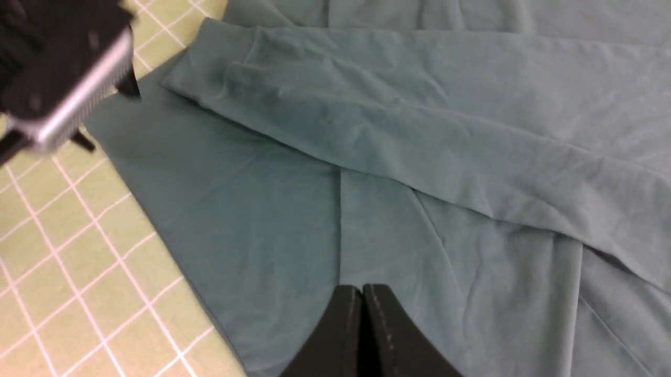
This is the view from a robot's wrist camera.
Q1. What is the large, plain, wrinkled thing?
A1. A piece of clothing

Q2. Checking: how far is the spot at pixel (492, 44) from the crossed sleeve at (367, 120) in mm?
A2. approx. 122 millimetres

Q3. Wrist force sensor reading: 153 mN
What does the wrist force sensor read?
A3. The wrist force sensor reads 153 mN.

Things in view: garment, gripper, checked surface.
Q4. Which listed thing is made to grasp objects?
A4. Gripper

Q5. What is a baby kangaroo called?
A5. A joey

Q6. What distance separates the spot at pixel (593, 95) from the spot at pixel (21, 94) in mm?
A6. approx. 368 millimetres

Q7. I'd like to know which is nearer the camera: the spot at pixel (21, 94) or the spot at pixel (328, 154).
A7. the spot at pixel (21, 94)

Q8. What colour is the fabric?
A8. Dark greyish green

